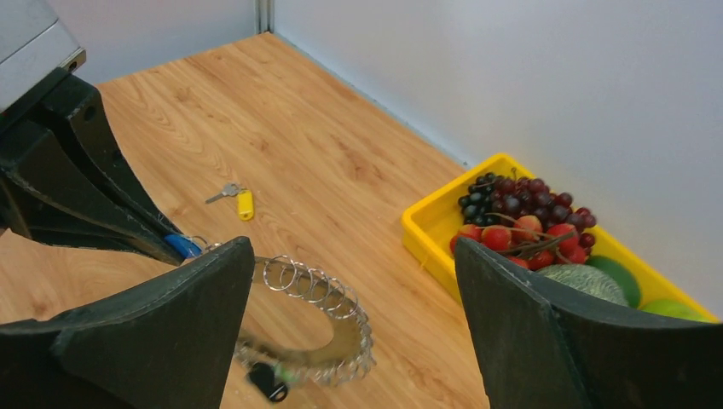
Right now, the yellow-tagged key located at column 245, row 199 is 39.9 centimetres from the gripper tips.
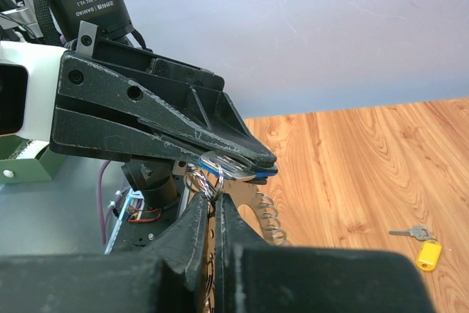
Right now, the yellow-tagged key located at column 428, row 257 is 40.6 centimetres from the gripper tips.
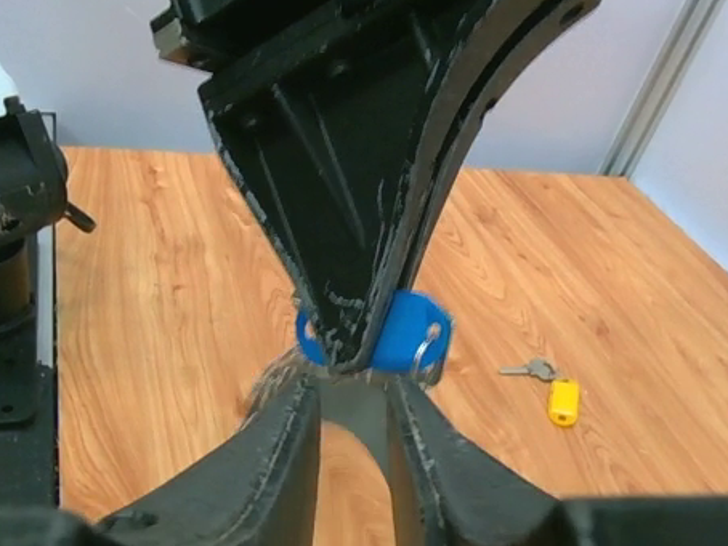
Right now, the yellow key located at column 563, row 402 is 42.2 centimetres from the gripper tips.
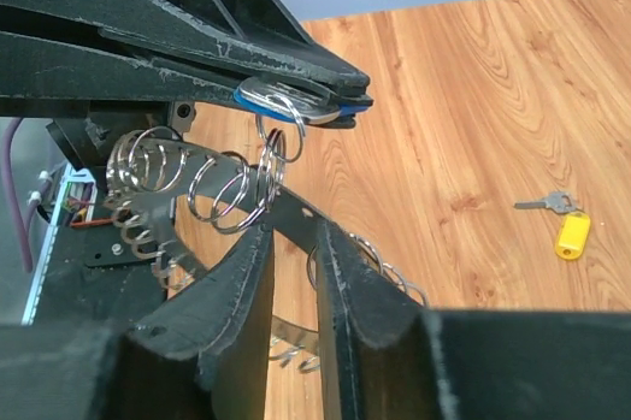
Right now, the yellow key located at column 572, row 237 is 38.9 centimetres from the gripper tips.
